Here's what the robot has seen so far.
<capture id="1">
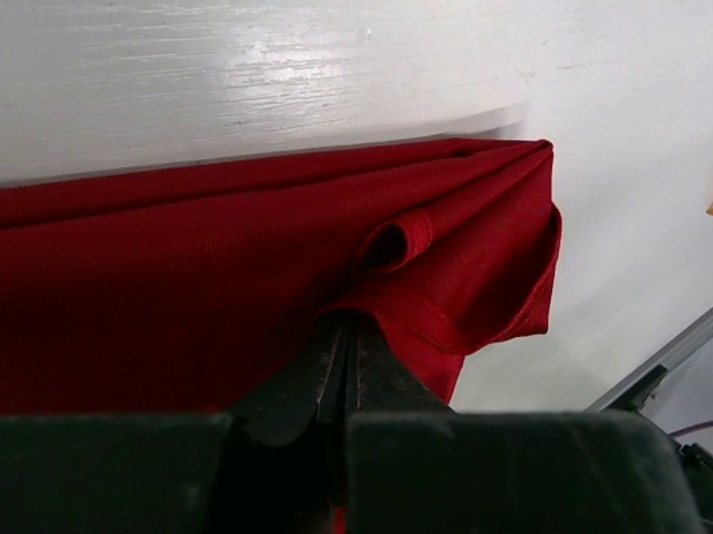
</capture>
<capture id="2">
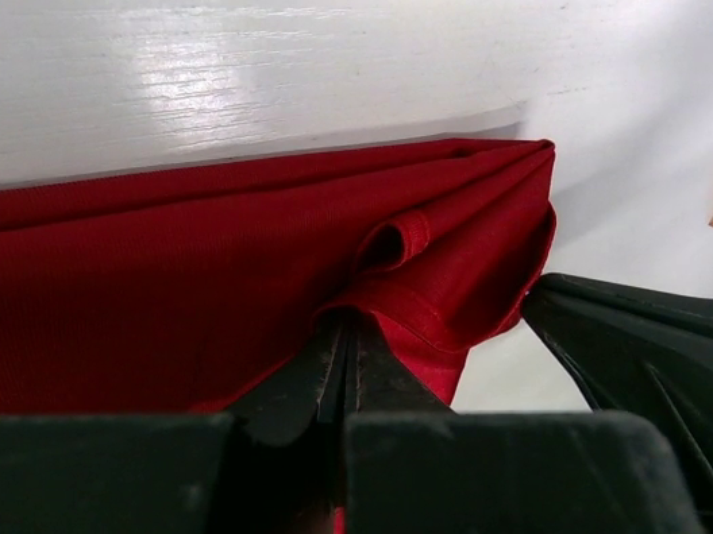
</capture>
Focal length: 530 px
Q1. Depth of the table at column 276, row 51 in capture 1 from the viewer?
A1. 3.8 inches

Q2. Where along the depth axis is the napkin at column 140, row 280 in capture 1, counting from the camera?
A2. 3.7 inches

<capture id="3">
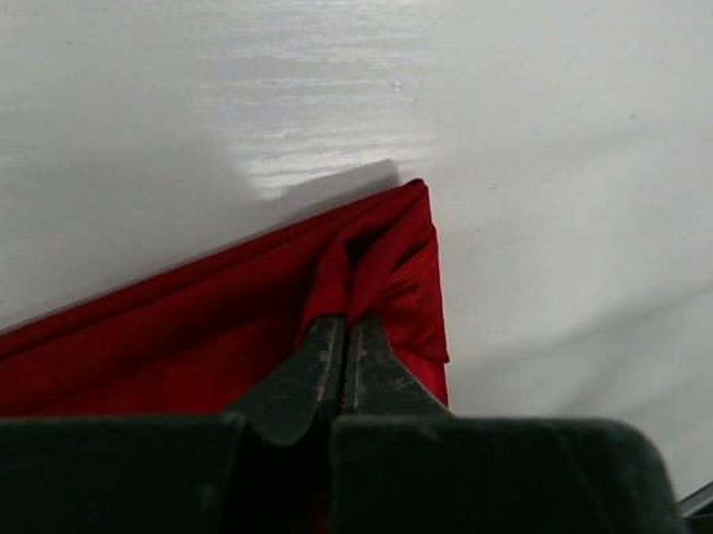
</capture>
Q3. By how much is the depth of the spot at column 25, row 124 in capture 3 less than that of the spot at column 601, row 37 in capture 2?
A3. 1.5 inches

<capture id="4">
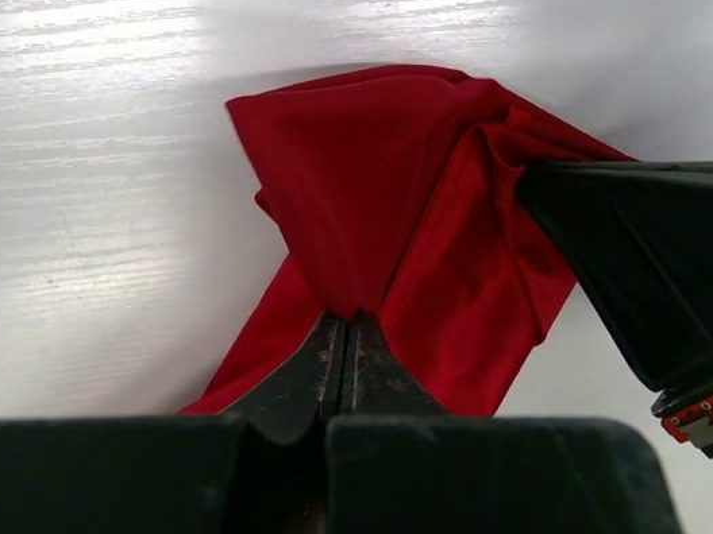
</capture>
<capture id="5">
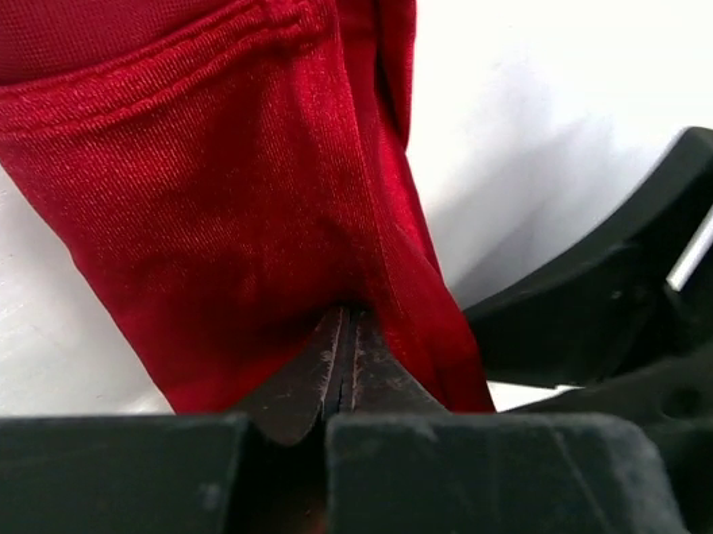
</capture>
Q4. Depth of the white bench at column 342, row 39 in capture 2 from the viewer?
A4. 4.1 inches

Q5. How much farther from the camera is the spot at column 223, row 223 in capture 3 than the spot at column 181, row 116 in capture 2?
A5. 2.2 inches

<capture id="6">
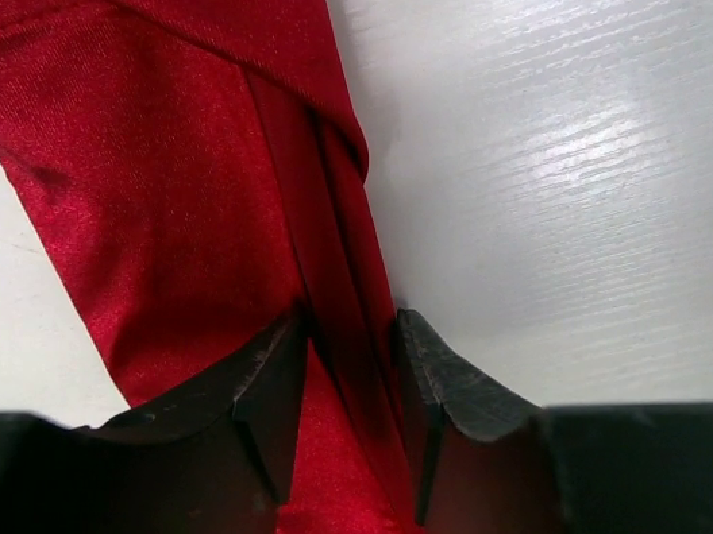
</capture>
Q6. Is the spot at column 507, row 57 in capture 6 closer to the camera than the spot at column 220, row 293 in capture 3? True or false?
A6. true

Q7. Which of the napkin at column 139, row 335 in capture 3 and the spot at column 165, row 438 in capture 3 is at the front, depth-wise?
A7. the spot at column 165, row 438 in capture 3

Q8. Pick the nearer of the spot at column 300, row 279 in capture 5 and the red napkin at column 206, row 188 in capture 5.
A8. the red napkin at column 206, row 188 in capture 5

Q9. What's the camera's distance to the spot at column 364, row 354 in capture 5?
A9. 4.2 inches

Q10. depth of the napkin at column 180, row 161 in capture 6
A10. 5.3 inches

